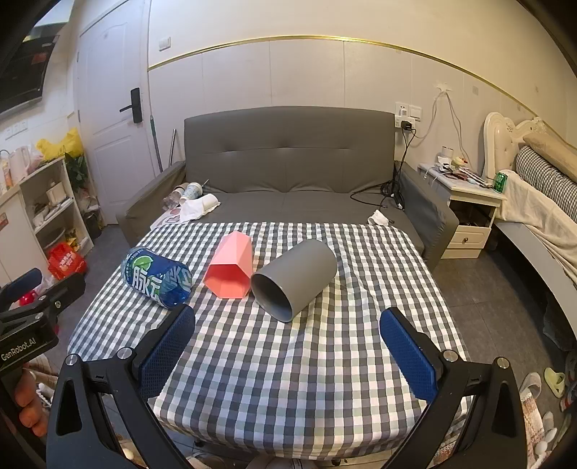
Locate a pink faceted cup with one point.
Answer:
(231, 269)

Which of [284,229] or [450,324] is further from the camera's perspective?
[284,229]

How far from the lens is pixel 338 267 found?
13.67 inches

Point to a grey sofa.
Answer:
(289, 162)

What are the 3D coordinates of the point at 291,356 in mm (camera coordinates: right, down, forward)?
(2, 126, 222)

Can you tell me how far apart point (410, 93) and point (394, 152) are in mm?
402

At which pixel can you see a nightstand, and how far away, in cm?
[469,213], 107.0 cm

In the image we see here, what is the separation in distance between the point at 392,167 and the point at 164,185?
3.940ft

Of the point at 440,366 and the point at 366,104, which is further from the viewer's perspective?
the point at 366,104

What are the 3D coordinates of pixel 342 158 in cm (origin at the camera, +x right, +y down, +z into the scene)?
(27.3, -42.6, 105.1)

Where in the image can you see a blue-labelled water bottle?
(159,276)

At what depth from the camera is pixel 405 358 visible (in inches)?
2.90

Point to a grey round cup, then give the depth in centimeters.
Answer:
(294, 280), 24.4 centimeters

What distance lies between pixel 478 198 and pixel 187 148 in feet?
5.325

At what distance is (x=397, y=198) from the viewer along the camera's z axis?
100.3 centimetres

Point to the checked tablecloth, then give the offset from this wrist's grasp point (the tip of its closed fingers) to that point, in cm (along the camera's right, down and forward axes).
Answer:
[289,361], offset (-0.1, 9.3, 8.9)

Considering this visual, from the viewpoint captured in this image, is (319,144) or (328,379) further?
(319,144)

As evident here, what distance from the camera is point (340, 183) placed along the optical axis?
1104 mm

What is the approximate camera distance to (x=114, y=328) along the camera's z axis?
9.31 inches

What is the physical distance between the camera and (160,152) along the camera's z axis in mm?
1222

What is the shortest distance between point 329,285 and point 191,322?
240 mm

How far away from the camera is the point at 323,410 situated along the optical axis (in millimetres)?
171

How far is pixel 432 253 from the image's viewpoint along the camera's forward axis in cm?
73.7
